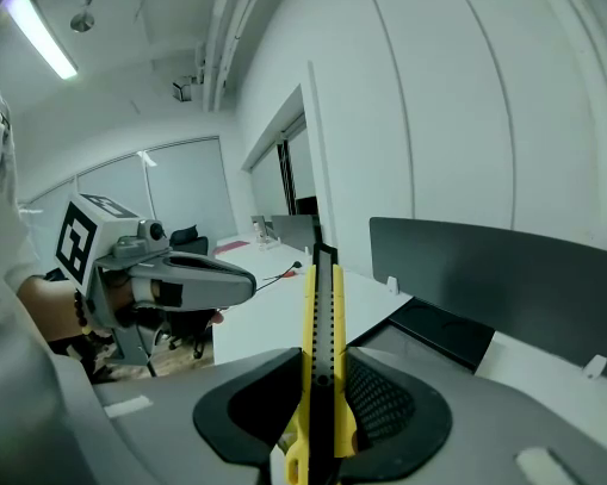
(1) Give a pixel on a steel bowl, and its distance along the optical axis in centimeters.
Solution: I can't spot any steel bowl.
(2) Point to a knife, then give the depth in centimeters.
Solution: (322, 366), 10 centimeters
